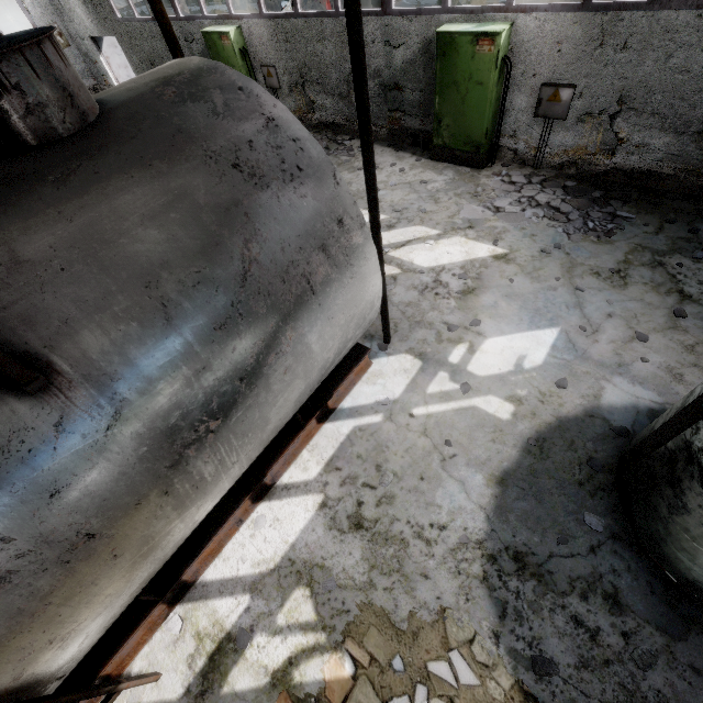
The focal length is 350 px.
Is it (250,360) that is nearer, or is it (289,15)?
(250,360)

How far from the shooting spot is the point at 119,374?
2168 mm

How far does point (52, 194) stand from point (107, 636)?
4063 mm

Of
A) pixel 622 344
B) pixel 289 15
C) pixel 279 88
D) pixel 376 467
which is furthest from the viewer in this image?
pixel 279 88

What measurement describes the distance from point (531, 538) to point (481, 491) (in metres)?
0.65

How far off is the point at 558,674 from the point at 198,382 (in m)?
4.02

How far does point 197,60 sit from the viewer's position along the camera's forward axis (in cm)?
306

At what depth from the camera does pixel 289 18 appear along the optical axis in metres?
9.09

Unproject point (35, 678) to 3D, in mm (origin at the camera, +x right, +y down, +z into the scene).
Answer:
(-2076, 2148, 2311)

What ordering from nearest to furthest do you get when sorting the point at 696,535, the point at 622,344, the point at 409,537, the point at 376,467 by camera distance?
the point at 696,535
the point at 409,537
the point at 376,467
the point at 622,344

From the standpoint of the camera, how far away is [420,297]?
241 inches

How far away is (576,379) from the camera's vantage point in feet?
15.7

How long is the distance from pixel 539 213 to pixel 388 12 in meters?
5.54

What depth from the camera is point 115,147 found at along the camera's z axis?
2414 millimetres

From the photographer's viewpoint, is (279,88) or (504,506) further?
(279,88)

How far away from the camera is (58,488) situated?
2031 mm

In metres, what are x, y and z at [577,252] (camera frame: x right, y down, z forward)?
(4.00, -1.76, 6.22)

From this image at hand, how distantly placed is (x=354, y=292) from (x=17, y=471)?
2711 millimetres

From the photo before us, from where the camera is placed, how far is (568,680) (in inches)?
122

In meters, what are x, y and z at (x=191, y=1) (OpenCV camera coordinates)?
(-14.49, -31.73, 31.88)

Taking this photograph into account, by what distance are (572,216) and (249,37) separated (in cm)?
1026

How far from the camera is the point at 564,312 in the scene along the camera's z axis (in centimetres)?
549

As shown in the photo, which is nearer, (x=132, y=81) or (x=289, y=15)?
(x=132, y=81)
